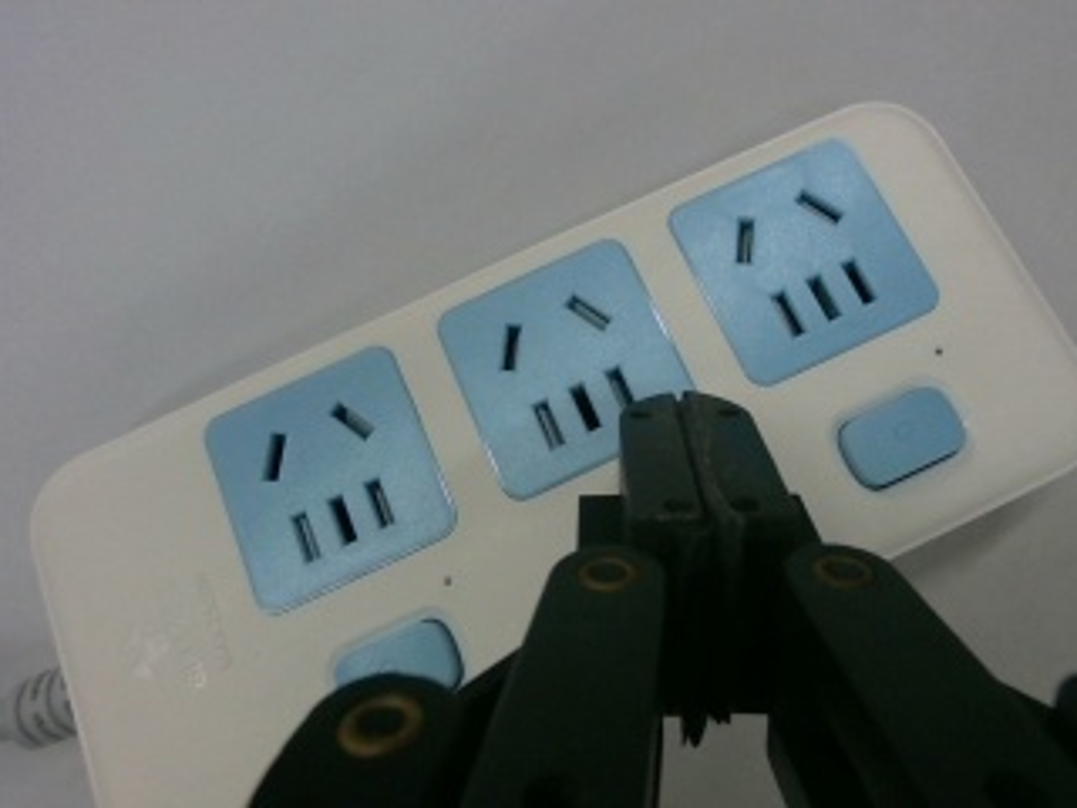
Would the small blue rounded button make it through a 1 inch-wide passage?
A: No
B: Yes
B
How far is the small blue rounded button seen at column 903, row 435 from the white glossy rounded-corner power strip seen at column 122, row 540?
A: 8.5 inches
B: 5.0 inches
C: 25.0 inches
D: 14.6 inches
B
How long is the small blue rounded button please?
0.8 inches.
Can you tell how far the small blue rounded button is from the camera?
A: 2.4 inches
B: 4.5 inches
B
